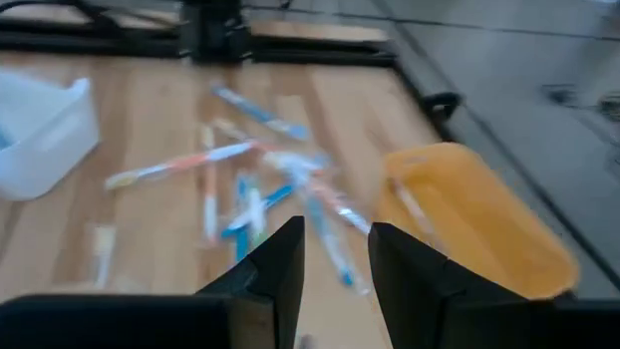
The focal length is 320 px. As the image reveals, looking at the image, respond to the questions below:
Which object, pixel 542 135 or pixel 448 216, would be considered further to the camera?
pixel 542 135

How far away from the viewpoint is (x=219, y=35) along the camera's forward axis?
0.56m

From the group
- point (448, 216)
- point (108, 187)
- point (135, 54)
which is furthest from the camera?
point (135, 54)

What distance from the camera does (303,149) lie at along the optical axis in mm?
485

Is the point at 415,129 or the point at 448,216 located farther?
the point at 415,129

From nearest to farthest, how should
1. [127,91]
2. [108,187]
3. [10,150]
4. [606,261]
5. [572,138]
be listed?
[10,150], [108,187], [127,91], [606,261], [572,138]

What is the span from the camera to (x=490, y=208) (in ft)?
1.34

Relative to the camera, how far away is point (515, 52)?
10.280ft

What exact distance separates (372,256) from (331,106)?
1.618 feet

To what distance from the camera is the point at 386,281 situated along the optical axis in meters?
0.09

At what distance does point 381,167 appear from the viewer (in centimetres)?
49.2

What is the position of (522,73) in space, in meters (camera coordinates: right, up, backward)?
(1.881, 0.894, -2.860)

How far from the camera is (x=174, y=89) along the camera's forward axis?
52.0cm

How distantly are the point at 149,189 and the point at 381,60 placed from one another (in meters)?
0.53

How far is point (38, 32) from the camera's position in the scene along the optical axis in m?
0.53

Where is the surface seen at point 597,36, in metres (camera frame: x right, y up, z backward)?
(3.382, 1.623, -3.823)

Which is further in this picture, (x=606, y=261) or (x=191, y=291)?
(x=606, y=261)

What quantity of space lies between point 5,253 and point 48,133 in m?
0.12

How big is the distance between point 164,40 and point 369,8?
307.0 centimetres

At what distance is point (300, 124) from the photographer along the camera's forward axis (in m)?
0.52

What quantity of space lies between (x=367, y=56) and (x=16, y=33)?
2.021 ft

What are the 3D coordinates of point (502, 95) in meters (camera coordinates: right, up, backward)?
(1.516, 0.622, -2.545)

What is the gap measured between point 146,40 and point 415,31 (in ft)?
9.76
